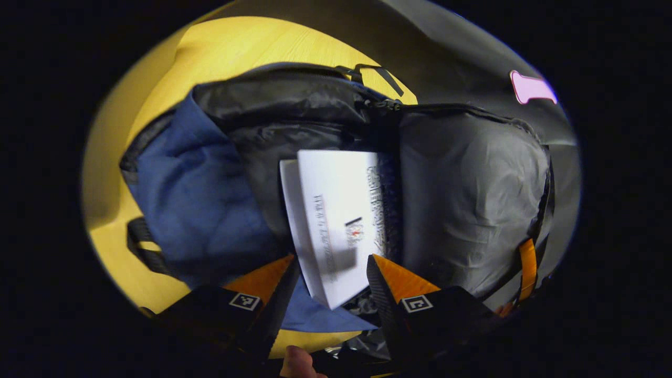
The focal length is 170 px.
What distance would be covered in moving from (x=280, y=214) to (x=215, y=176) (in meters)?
0.067

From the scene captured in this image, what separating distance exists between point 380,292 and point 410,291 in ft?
0.067

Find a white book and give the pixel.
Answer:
[336,210]

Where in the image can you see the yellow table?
[236, 47]

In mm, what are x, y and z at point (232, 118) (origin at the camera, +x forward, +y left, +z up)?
(94, 74, 60)

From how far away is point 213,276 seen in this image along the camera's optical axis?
9.4 centimetres

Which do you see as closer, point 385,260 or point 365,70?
point 385,260

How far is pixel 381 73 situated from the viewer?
0.943 ft

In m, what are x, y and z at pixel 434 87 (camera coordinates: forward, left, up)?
(0.334, -0.293, 0.346)

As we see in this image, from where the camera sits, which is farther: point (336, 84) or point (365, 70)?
point (365, 70)

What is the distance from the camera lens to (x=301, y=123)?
0.436 ft

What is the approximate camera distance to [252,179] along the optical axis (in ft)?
0.408

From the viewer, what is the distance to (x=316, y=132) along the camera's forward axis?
0.145m

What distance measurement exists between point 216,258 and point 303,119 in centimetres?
15.2

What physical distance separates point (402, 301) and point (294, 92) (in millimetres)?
169

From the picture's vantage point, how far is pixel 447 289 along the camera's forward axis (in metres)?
0.061

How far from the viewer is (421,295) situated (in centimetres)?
6.2

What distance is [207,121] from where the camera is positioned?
78 millimetres

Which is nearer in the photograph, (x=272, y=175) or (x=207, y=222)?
(x=207, y=222)
